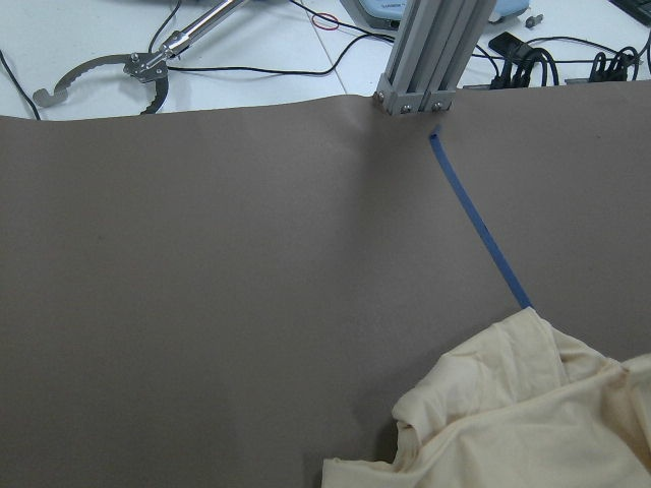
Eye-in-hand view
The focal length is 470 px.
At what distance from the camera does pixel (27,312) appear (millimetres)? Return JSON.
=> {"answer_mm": 280}
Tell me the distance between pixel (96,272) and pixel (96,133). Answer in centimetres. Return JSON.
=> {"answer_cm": 12.6}
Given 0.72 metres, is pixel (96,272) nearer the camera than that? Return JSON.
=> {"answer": true}
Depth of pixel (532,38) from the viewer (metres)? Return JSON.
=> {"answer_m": 0.739}
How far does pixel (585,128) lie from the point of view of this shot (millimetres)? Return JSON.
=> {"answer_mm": 476}
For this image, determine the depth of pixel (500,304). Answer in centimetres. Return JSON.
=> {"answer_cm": 34.1}
